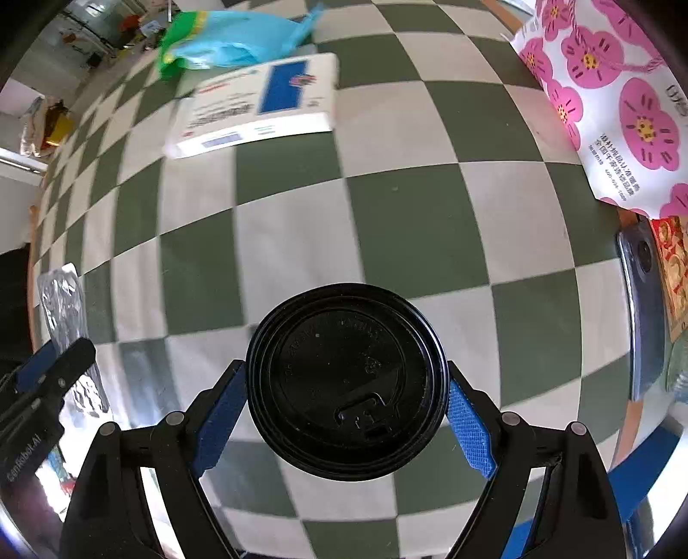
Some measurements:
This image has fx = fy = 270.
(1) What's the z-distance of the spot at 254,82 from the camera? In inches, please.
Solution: 7.7
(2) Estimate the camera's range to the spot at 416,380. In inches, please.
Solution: 4.1
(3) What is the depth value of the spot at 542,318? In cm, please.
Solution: 17.5
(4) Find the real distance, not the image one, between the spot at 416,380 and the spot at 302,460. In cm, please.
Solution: 6.2
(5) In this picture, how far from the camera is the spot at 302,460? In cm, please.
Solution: 9.8
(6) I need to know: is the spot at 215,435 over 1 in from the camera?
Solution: Yes.
